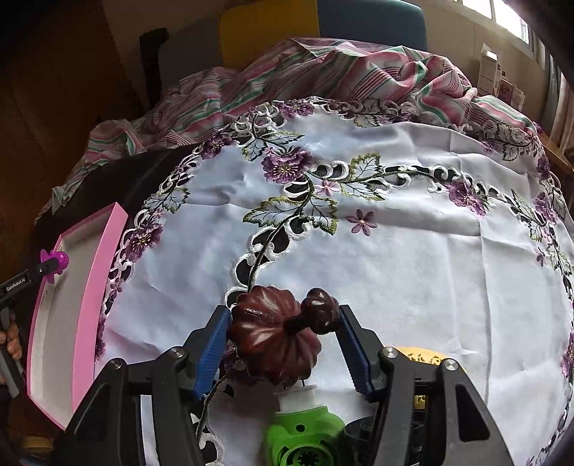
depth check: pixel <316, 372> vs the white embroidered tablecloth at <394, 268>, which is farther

the white embroidered tablecloth at <394, 268>

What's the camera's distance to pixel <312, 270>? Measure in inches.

7.1 inches

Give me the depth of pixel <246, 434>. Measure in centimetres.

11.4 centimetres

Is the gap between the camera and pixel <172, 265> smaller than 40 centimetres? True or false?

true

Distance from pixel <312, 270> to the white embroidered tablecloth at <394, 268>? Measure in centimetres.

7.1 centimetres

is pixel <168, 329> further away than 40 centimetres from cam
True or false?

false

